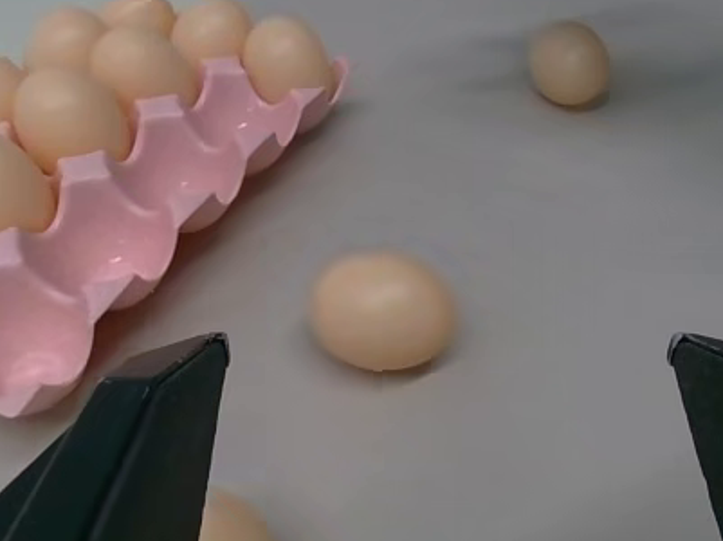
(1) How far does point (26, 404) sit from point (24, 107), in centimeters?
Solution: 12.4cm
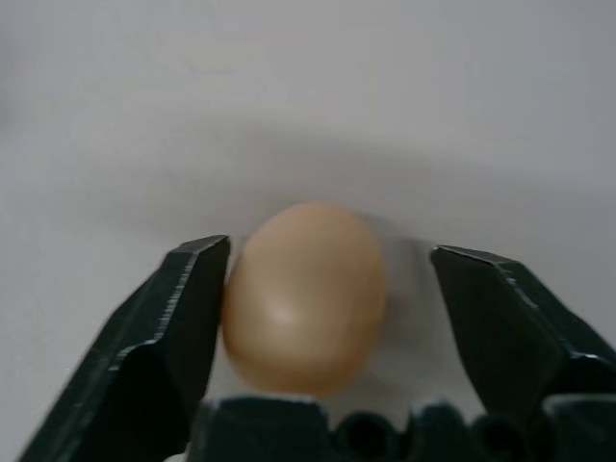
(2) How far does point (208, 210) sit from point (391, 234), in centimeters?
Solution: 5.6cm
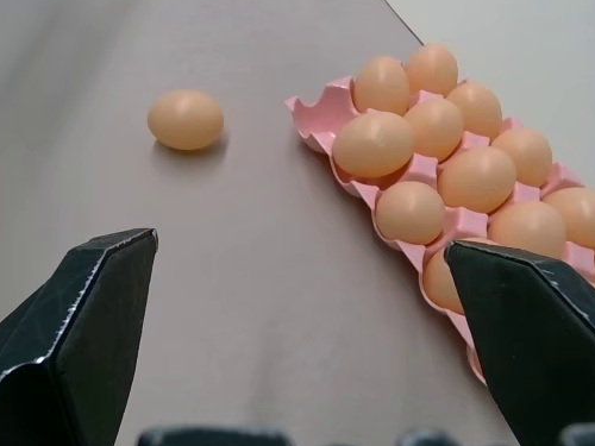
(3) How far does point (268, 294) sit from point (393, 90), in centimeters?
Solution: 16.4cm
